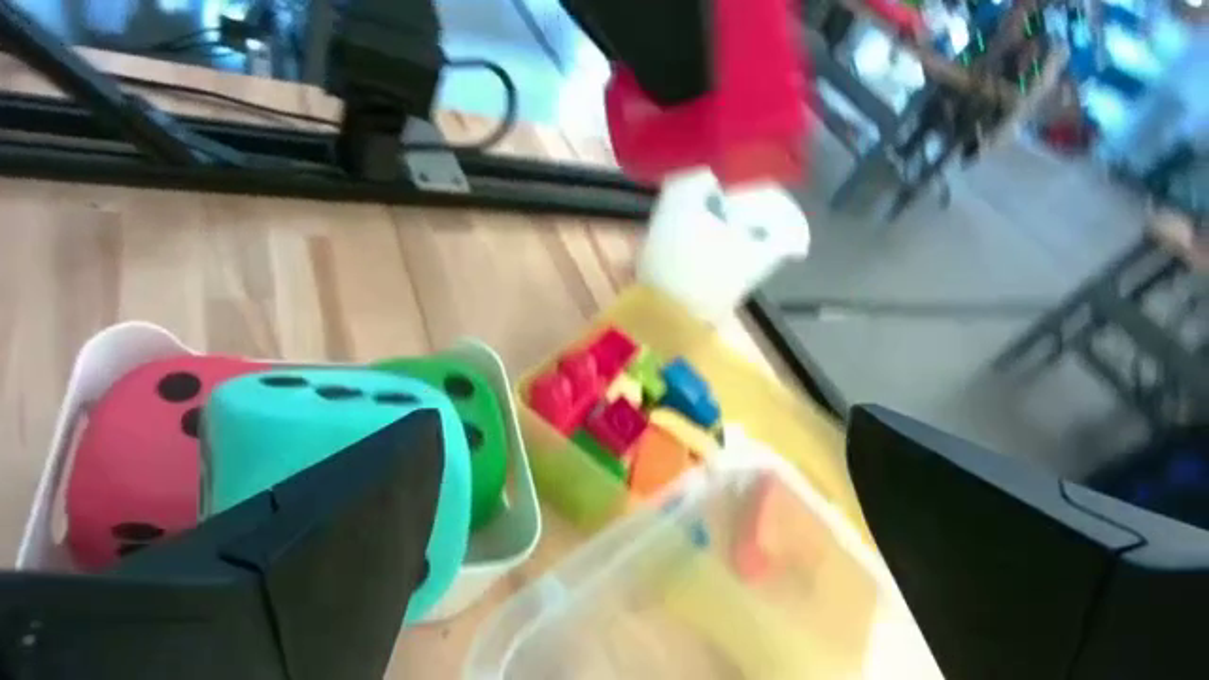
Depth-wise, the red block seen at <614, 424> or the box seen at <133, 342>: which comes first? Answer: the box
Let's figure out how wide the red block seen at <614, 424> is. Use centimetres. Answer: 3.3 cm
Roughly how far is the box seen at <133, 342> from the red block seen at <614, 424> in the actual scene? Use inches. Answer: 10.4 in
